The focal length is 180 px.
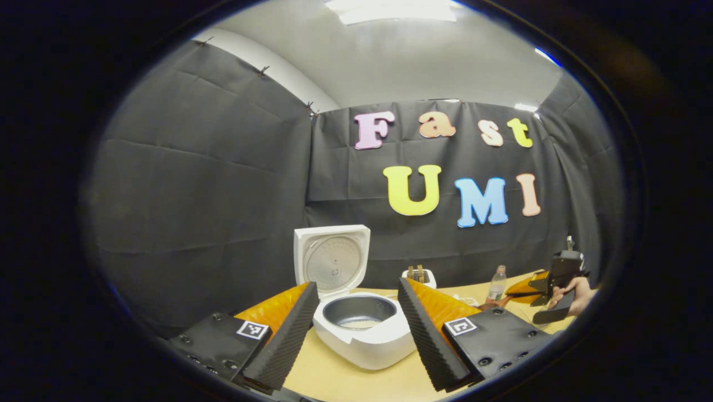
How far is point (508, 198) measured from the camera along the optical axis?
80.5cm

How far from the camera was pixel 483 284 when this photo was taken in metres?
0.672

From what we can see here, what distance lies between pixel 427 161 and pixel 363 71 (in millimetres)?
2446

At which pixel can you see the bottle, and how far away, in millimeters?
[495, 286], 421 millimeters

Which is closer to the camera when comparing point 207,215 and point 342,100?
point 207,215

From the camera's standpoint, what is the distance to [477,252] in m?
0.801

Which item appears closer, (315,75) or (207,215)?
(207,215)

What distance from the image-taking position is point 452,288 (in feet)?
2.384

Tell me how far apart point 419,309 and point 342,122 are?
56.64 inches

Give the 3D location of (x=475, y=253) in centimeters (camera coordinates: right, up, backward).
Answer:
(66.8, -33.2, -80.6)

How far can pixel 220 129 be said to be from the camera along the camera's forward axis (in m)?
0.581

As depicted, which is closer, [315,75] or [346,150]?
[346,150]

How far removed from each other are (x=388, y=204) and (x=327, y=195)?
1.313 ft

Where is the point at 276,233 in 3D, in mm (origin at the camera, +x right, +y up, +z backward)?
(-440, -199, -894)

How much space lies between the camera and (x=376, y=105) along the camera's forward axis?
49.61 inches

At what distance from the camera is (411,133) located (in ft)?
3.595

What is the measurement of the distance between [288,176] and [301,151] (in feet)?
0.917

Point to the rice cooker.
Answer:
[361, 330]

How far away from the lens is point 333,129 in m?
1.298
